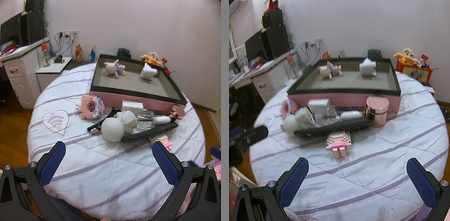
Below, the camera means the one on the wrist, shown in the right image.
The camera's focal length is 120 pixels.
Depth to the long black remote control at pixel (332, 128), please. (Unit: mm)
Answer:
Roughly 205 millimetres from the viewpoint.
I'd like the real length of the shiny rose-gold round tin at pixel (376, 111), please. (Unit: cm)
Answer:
Estimated 5.9 centimetres.
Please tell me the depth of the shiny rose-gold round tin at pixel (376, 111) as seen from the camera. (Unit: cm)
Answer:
Around 20.9 centimetres.
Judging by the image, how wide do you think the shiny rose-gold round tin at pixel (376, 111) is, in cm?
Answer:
I'd say 4.2 centimetres.
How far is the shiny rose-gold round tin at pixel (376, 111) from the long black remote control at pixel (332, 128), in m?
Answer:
Best guess: 0.085 metres.
